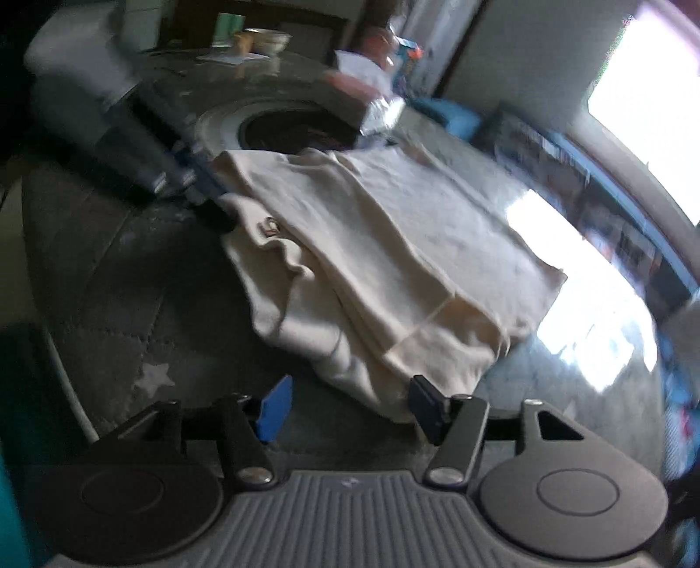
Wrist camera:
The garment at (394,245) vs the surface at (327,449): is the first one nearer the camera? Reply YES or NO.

NO

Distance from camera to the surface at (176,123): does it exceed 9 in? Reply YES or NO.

NO

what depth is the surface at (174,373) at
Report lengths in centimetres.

15.3 cm.

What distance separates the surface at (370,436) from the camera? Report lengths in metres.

Looks like 0.168 m.

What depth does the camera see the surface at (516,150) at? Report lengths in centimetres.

Around 144.7 cm.

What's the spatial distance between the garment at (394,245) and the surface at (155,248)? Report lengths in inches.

About 7.0 in.

